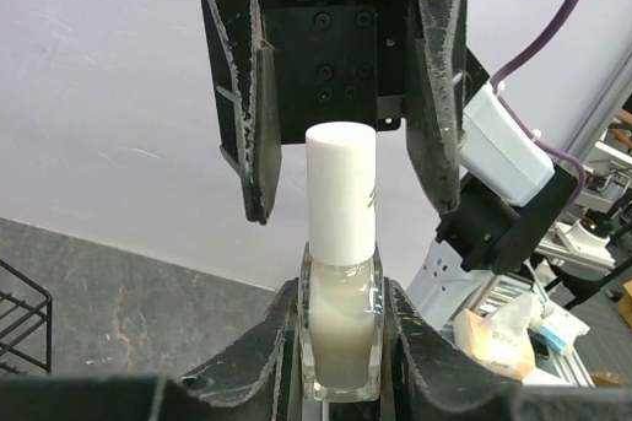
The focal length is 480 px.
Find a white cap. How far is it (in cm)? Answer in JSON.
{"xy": [339, 147], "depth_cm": 10.0}
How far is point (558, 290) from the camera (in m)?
2.076
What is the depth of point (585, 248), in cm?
137.7
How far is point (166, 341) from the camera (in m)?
0.704
